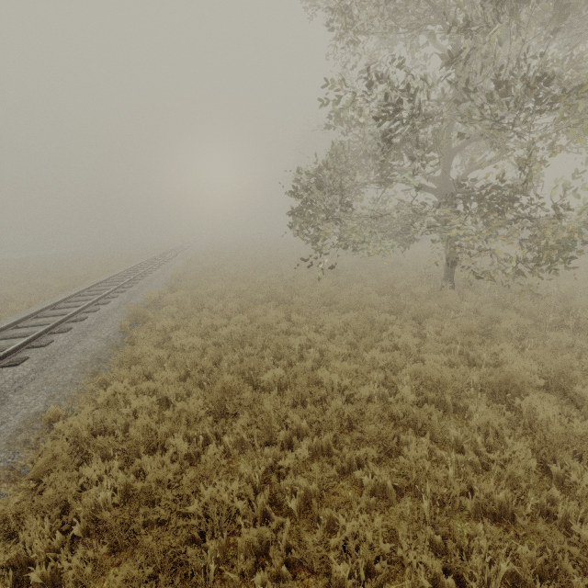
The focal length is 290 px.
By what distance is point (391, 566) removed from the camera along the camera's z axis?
288cm

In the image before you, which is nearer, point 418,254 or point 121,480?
point 121,480

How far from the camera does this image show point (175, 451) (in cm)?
482

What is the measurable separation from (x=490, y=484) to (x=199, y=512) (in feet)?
11.4

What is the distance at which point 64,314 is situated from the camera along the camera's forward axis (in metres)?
10.6

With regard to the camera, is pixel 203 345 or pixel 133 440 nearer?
pixel 133 440

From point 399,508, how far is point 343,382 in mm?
2265

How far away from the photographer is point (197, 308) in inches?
477

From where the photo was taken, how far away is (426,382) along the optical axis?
5789 mm

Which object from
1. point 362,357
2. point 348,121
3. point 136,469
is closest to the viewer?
point 136,469

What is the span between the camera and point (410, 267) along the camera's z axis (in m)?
17.2

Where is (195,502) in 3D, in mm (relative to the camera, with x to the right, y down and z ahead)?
(-1119, 2357, 3330)

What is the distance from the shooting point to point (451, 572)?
2.90 metres

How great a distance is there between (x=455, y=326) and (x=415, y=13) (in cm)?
789

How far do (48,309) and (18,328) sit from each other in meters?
2.04

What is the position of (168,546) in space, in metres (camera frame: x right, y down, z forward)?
(-1.35, 2.72, 3.18)

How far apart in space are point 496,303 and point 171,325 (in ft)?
36.0

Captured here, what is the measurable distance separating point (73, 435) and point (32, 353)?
13.2 feet

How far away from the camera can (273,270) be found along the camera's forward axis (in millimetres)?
19172

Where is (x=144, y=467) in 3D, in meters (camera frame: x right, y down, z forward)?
(-2.23, 2.59, 4.40)

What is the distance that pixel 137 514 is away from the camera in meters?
3.85

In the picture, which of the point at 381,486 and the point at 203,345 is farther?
the point at 203,345

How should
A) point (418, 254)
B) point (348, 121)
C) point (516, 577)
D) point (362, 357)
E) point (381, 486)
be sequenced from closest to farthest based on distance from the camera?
point (516, 577) → point (381, 486) → point (362, 357) → point (348, 121) → point (418, 254)
